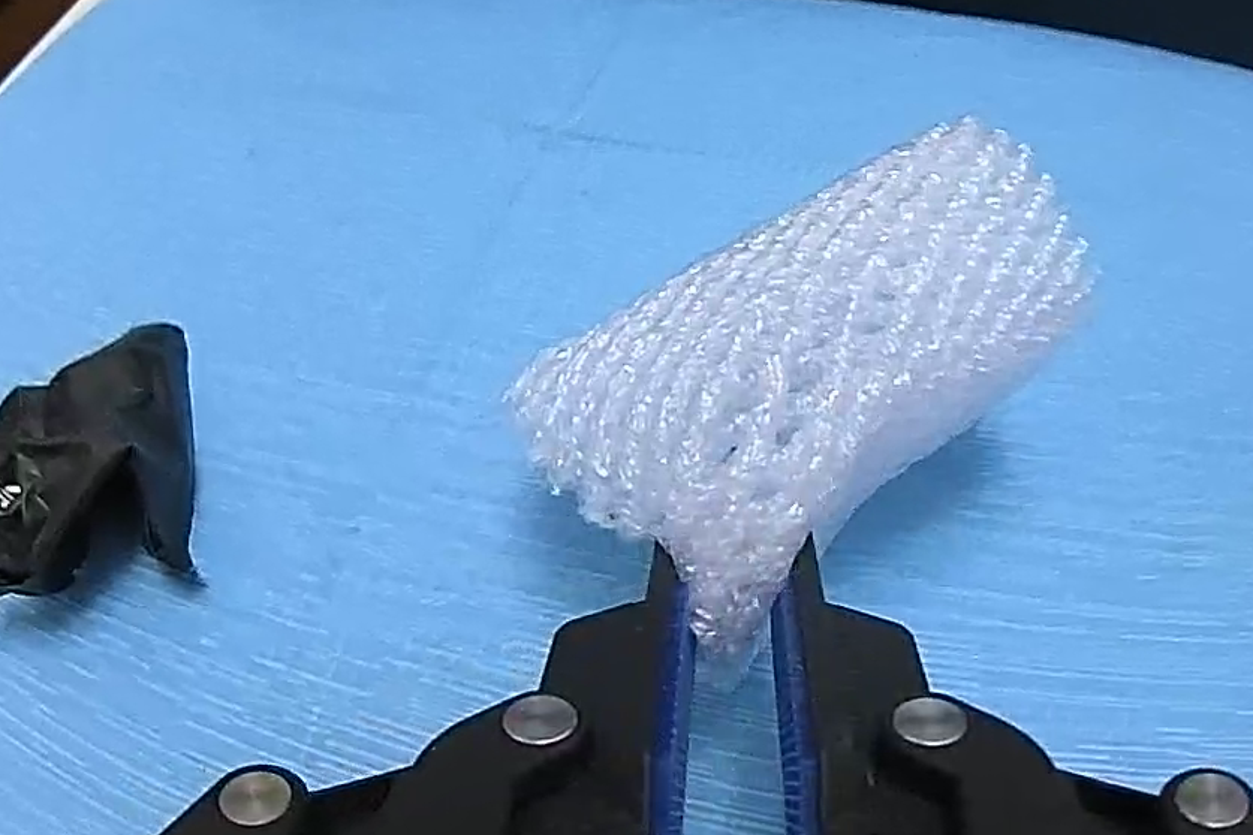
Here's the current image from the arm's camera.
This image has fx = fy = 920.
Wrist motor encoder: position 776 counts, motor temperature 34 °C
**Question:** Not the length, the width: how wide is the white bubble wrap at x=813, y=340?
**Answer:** 1.6 in

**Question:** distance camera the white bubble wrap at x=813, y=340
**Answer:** 4.7 in

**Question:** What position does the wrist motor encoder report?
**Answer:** The wrist motor encoder reports a position of 776 counts.

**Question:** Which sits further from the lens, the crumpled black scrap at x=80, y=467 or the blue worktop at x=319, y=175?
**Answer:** the blue worktop

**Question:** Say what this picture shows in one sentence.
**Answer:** A piece of bubble wrap sits with one corner between the jaws of a black gripper, above a blue surface with a crumpled black scrap to the left.

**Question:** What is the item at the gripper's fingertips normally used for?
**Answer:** It is normally used to cushion and protect fragile things during packing or shipping.

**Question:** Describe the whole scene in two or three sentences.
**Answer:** A light blue surface with streaky reflections fills most of the view, with dark areas beyond its far edge. A bundle of clear, whitish bubble wrap is in the middle, its near corner between two black jaws with blue inner faces. A crumpled, dark piece of thin material lies at the left edge, partly out of view.

